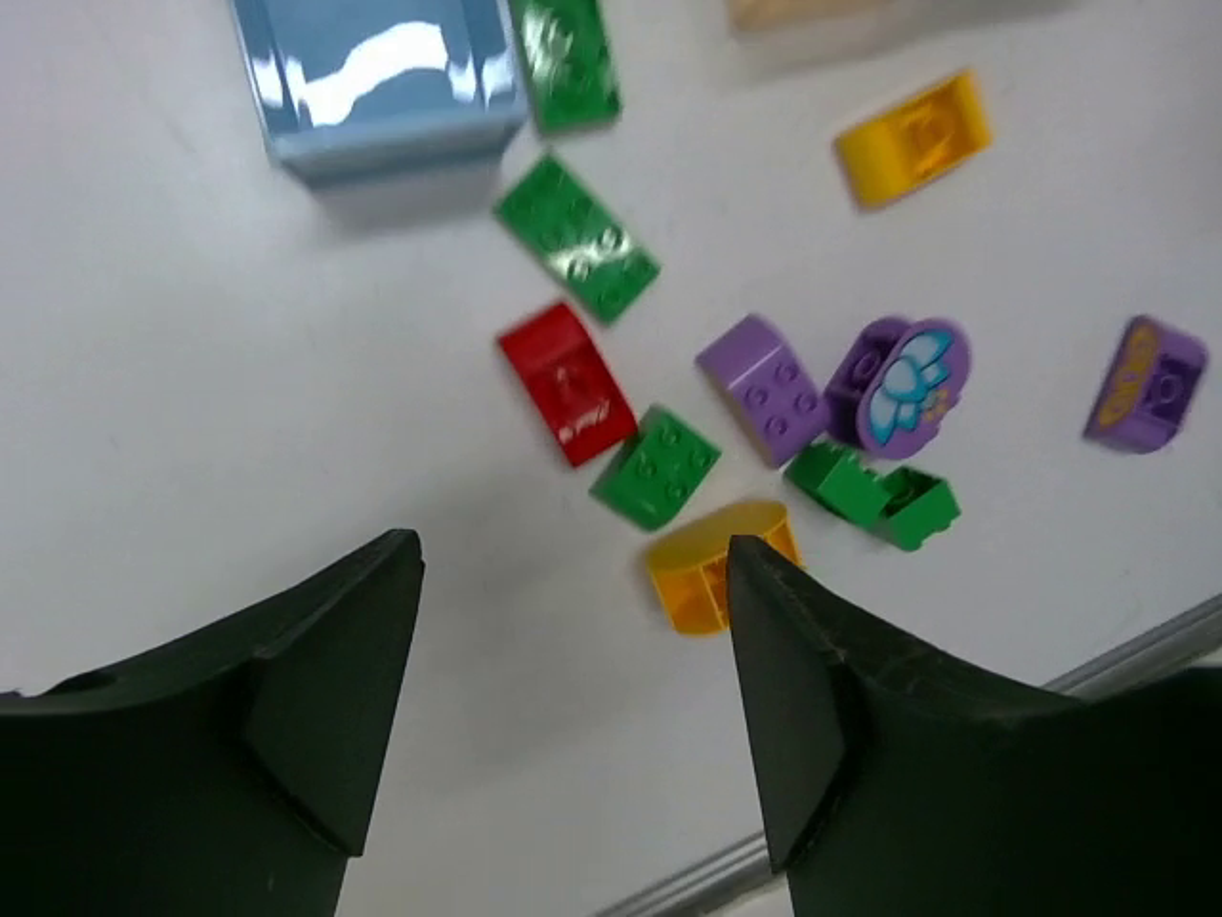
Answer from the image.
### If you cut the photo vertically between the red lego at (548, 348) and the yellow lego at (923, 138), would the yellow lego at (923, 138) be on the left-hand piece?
no

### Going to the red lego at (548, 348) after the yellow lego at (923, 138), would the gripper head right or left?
left

